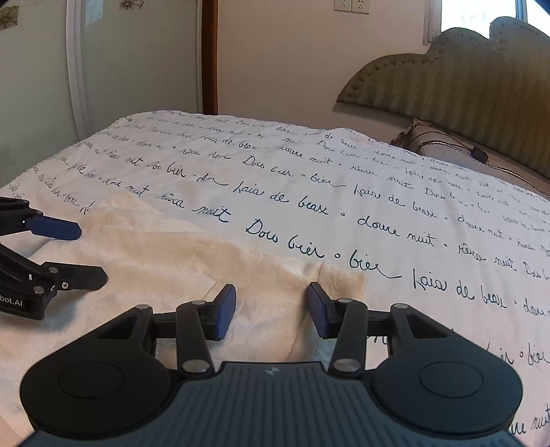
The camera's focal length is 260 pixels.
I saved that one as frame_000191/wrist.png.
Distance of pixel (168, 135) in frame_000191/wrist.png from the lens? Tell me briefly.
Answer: 47.4 cm.
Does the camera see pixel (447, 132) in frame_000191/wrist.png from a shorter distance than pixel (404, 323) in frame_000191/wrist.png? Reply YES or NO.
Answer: NO
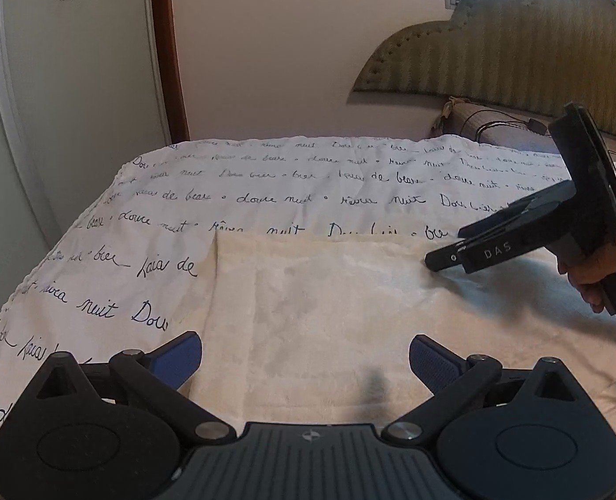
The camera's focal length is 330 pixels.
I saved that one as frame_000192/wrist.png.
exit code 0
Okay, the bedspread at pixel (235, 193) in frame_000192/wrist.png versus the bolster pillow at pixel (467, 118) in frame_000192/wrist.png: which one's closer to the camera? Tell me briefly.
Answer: Looks like the bedspread.
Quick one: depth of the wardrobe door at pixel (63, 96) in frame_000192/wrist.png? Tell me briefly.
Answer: 63.2 cm from the camera.
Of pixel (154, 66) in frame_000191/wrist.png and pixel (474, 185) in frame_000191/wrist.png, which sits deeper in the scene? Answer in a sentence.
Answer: The more distant is pixel (154, 66) in frame_000191/wrist.png.
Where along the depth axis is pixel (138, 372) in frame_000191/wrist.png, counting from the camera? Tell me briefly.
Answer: Roughly 5.0 cm.
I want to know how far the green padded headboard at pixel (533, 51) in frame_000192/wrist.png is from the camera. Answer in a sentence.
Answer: Its depth is about 96.4 cm.
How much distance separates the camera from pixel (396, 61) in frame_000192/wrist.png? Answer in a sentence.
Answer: It's about 110.5 cm away.
